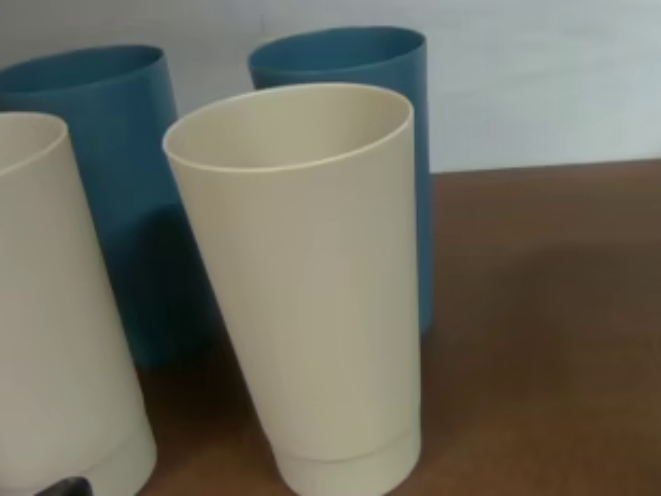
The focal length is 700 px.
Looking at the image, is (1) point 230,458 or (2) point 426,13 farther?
(2) point 426,13

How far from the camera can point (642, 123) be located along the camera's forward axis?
0.572 m

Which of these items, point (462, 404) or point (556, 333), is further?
point (556, 333)

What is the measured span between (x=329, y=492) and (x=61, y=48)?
47.4cm

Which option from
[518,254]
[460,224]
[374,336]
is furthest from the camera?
[460,224]

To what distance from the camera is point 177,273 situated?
15.95 inches

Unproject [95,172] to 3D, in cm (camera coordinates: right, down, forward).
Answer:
(-11.2, -3.6, 36.5)

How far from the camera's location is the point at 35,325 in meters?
0.277

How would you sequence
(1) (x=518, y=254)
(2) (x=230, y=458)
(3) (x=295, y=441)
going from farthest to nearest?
(1) (x=518, y=254)
(2) (x=230, y=458)
(3) (x=295, y=441)

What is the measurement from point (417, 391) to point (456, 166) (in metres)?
0.353

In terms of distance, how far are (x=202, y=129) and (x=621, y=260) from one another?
30.3 cm

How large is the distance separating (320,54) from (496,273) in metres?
0.184

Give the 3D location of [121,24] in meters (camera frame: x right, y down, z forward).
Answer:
(-0.167, -0.182, 0.609)

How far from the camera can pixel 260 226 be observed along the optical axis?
23.1cm

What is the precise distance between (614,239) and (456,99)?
0.636 feet

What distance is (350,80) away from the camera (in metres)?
0.319

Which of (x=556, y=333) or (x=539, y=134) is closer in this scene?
(x=556, y=333)

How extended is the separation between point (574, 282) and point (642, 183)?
166 mm

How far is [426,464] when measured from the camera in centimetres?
32.3

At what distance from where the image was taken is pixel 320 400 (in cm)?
27.7

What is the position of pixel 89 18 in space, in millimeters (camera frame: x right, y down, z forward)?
(-193, -187, 611)

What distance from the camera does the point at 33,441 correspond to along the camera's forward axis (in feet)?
0.985

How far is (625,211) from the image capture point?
504 millimetres
